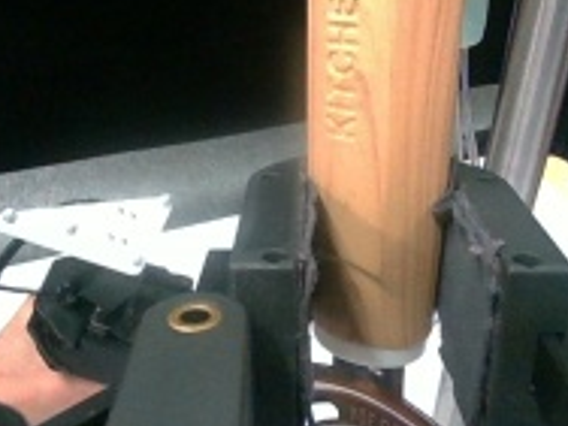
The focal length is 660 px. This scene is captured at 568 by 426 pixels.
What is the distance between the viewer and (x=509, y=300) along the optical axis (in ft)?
0.244

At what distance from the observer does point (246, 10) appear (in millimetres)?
1286

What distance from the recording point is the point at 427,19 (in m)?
0.085

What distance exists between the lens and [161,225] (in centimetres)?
35.6

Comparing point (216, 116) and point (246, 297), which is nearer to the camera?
point (246, 297)

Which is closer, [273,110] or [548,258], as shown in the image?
[548,258]

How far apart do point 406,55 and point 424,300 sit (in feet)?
0.124

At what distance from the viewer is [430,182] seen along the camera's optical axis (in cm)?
9.4

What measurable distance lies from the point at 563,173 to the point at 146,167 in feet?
3.543

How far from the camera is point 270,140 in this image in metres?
1.581

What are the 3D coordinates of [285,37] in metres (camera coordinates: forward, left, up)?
(1.357, -0.004, 0.366)

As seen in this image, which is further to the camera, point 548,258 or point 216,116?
point 216,116

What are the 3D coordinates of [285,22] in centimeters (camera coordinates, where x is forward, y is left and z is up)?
(133.4, -0.4, 39.1)

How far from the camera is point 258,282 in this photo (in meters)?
0.075

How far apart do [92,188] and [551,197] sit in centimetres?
112.0

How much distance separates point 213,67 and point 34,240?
42.55 inches

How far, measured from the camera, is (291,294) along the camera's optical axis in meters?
0.076

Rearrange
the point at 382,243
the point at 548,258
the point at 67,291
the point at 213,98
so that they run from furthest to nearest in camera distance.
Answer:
the point at 213,98
the point at 67,291
the point at 382,243
the point at 548,258

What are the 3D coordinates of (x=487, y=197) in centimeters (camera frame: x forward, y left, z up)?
(9.1, -2.8, 0.2)

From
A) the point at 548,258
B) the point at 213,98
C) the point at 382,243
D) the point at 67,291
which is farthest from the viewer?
the point at 213,98

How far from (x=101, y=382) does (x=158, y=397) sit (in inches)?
12.12

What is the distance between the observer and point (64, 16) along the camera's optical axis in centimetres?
117.2
